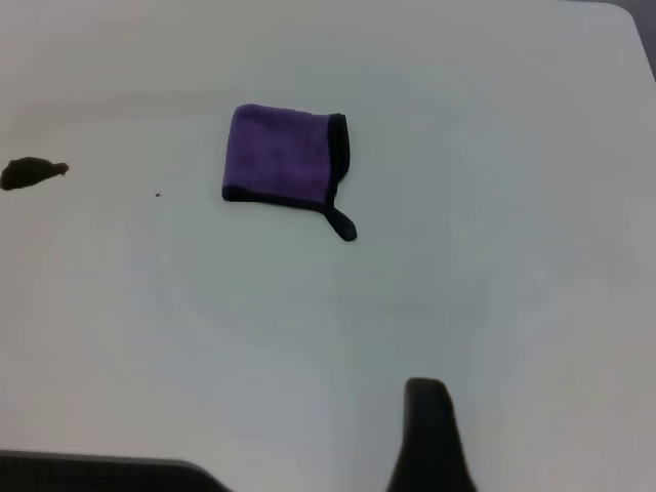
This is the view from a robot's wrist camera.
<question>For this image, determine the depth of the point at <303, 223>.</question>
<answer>584 mm.</answer>
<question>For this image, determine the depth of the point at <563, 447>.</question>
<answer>473 mm.</answer>
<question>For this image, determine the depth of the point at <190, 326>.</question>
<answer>524 mm.</answer>
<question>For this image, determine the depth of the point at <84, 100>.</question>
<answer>668 mm.</answer>
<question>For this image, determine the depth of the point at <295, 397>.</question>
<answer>492 mm.</answer>
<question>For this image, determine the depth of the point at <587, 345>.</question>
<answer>520 mm.</answer>
